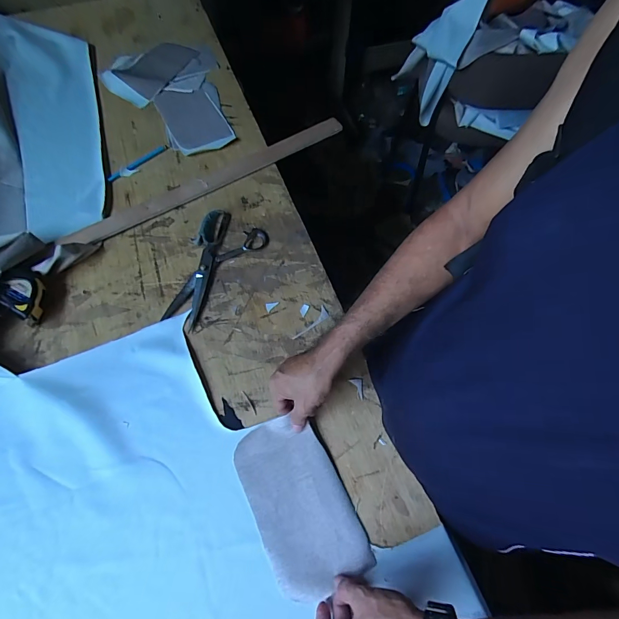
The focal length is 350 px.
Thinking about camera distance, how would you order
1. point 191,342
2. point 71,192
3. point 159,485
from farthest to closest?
point 71,192, point 191,342, point 159,485

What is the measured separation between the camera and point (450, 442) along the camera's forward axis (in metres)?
0.293

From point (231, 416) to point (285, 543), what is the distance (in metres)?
0.182

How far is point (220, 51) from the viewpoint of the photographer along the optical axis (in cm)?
90.6

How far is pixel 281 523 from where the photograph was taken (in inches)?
18.49

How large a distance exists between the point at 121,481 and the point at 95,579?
0.364 feet

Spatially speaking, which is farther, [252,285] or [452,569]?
[252,285]

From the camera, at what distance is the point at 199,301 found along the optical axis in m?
0.601

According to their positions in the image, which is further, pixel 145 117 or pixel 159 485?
pixel 145 117

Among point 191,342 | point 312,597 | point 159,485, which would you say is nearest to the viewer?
point 312,597

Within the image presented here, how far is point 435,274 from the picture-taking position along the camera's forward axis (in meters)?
0.413

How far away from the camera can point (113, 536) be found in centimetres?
46.3

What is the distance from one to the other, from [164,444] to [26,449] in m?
0.194

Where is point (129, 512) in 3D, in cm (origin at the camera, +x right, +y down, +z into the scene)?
(-24.3, 27.4, 47.5)

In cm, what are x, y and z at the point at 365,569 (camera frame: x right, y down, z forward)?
(7.1, 32.9, 44.7)

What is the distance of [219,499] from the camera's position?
481mm

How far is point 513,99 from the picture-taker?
1.176 metres

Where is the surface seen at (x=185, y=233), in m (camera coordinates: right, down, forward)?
(-0.235, -0.143, 0.668)

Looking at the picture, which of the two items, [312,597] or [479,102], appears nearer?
[312,597]

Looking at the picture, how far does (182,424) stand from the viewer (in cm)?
52.7

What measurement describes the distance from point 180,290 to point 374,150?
1.533 metres

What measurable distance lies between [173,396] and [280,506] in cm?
22.6

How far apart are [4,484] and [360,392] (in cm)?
51.5
